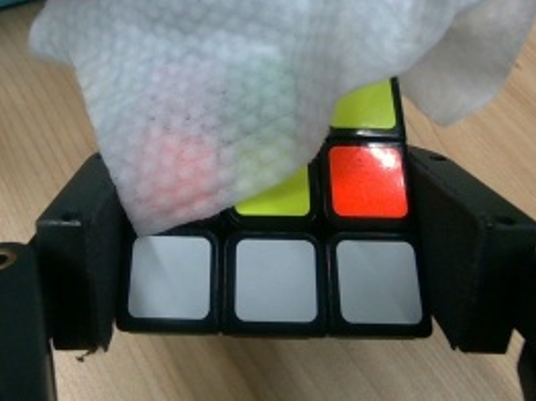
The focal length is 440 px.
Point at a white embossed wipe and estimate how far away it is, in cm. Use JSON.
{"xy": [217, 96], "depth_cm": 9.4}
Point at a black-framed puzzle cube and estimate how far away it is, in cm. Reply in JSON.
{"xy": [274, 279], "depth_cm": 8.1}
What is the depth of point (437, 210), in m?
0.080
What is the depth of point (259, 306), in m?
0.079
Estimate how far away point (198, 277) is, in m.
0.081
